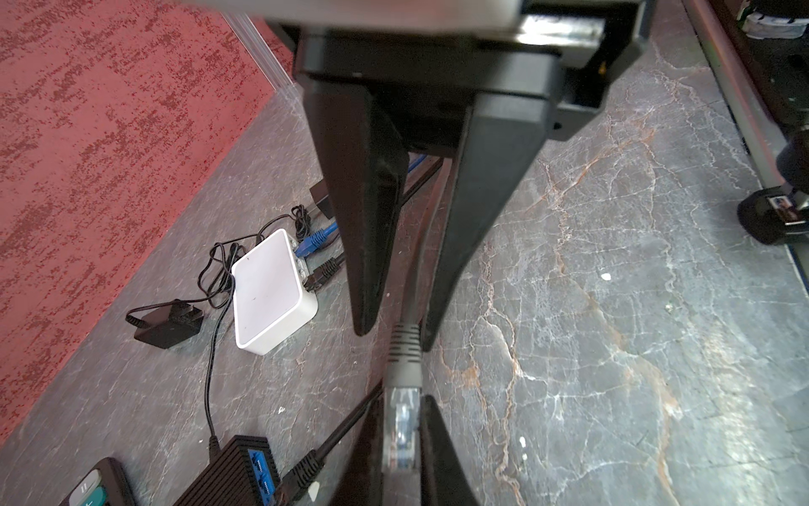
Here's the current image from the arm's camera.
### How far do I shift left or right to line up with the white box at x=274, y=306?
(A) right 0.106m
(B) left 0.106m
(B) left 0.106m

### How far ahead along the tool axis is the white box at x=274, y=306 from the TCP?
(A) 0.065m
(B) 0.138m
(B) 0.138m

